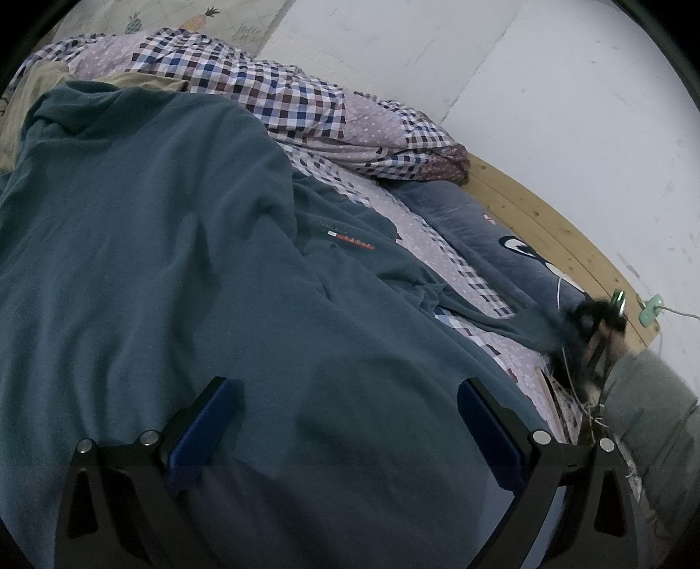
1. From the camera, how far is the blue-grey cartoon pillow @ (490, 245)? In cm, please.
70.7cm.
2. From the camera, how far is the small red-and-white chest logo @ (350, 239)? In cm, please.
29.5cm.
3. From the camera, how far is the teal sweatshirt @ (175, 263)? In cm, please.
13.2cm.
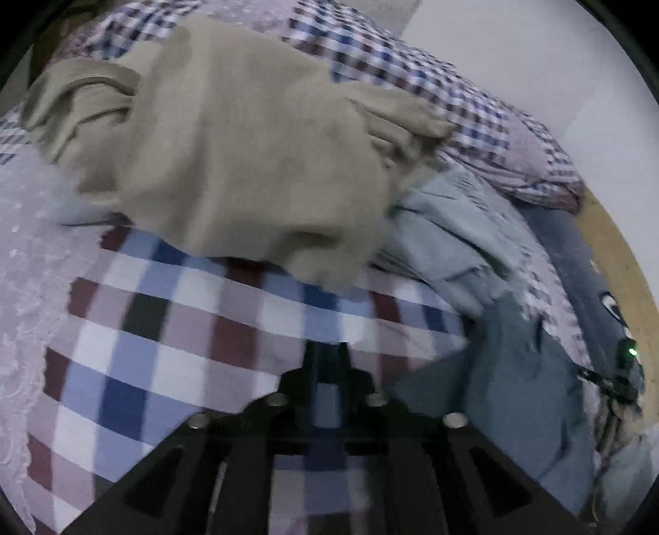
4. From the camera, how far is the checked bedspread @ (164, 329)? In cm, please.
10.4cm.
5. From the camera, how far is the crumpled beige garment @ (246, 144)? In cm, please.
8.0cm.
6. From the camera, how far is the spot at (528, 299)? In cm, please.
31.2cm.
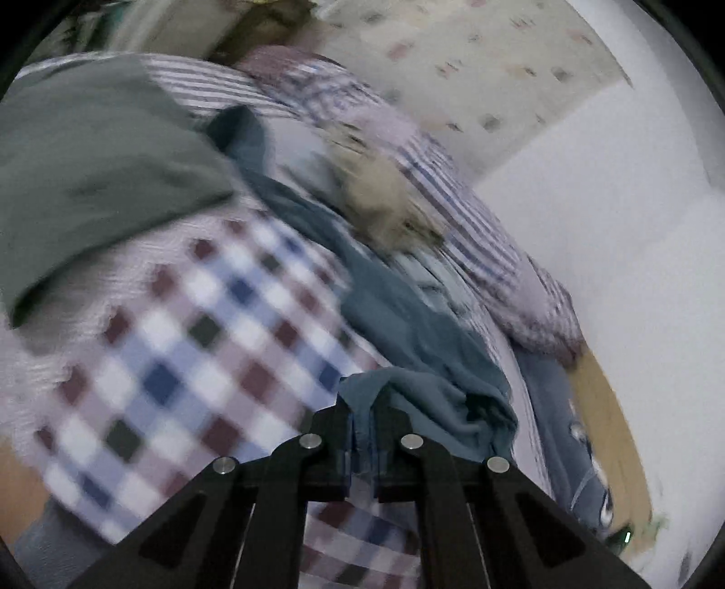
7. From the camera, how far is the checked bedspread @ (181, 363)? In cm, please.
15.1cm.
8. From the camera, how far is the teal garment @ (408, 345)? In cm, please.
32.0cm.
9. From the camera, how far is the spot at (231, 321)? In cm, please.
19.1cm.
